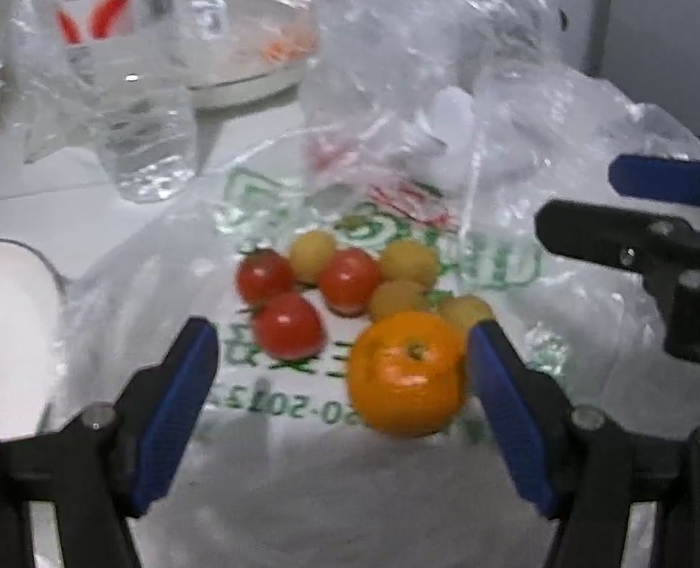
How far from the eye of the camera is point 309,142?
8.73 inches

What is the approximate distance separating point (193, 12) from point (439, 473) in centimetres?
34.0

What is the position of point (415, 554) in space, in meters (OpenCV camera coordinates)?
(0.022, 0.092, 0.132)

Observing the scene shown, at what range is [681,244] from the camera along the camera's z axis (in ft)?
0.296

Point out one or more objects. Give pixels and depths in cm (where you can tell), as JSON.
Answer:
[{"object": "tangerine", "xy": [405, 375], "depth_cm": 14.2}, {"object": "printed plastic bag", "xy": [267, 437], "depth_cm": 16.5}, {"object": "water bottle", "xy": [114, 31]}]

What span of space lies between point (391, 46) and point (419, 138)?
0.055 meters

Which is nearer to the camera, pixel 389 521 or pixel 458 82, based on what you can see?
pixel 389 521

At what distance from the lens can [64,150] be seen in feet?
1.049

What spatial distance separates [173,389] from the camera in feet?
0.290

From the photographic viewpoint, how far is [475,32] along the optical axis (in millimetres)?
207

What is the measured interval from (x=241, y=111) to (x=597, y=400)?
1.062ft

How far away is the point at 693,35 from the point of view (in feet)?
1.177

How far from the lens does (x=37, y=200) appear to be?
0.274 meters

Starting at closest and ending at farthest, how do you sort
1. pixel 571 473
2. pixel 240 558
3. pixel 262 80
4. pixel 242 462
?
pixel 571 473 → pixel 240 558 → pixel 242 462 → pixel 262 80

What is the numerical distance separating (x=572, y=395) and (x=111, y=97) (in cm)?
27.1

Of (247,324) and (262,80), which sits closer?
(247,324)

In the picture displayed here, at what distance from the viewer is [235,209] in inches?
8.44

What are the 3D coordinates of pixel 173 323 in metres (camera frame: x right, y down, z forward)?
(-0.077, 0.019, 0.188)
